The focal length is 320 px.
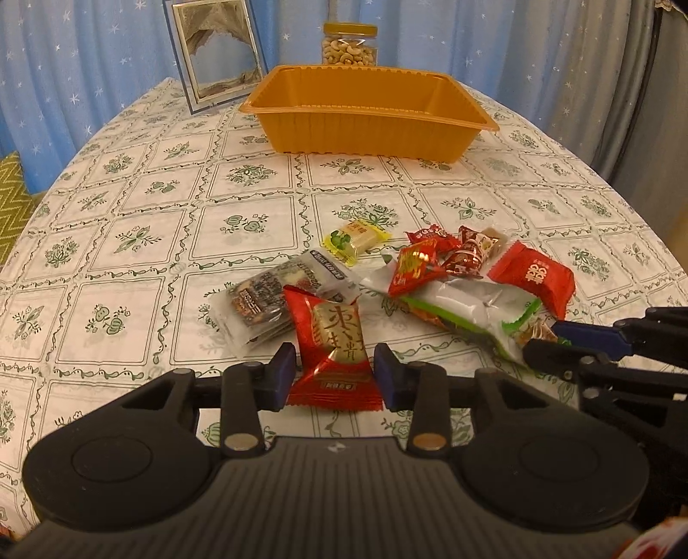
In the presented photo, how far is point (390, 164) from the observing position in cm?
33.5

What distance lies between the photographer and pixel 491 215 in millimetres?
273

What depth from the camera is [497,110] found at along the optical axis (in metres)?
0.505

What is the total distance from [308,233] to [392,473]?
21.2 centimetres

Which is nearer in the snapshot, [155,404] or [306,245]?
[155,404]

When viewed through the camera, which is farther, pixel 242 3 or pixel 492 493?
pixel 242 3

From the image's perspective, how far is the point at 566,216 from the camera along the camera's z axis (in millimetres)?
280

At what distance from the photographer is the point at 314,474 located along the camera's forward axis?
52mm

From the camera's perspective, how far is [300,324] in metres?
0.150

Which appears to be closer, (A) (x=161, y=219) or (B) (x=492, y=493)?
(B) (x=492, y=493)

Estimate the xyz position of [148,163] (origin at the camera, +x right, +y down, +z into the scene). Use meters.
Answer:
(-0.242, -0.141, 0.346)

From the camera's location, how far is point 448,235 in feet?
0.801

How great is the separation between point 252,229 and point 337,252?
0.074 m

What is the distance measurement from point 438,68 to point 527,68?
0.315 m

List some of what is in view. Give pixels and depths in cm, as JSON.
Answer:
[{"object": "desk", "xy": [129, 224], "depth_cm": 25.9}, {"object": "orange tray", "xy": [370, 129], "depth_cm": 30.6}]

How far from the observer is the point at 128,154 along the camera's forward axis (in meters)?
0.365

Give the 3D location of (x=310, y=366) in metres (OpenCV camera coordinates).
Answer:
(-0.012, 0.042, 0.140)

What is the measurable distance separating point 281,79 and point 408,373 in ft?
1.461
